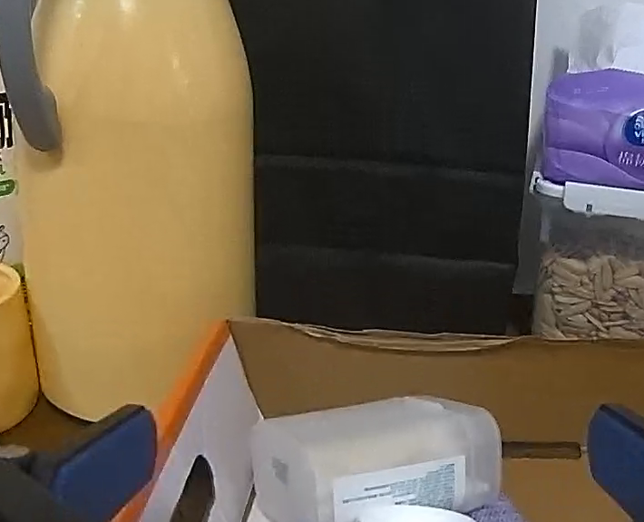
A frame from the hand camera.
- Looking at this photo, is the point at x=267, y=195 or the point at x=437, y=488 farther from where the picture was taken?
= point at x=267, y=195
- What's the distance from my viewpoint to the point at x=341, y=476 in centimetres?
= 22.9
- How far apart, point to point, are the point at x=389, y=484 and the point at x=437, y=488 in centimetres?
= 2.1
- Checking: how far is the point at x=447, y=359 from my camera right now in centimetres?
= 33.2
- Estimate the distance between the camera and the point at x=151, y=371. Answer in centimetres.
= 35.4
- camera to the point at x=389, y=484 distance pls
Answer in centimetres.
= 23.2
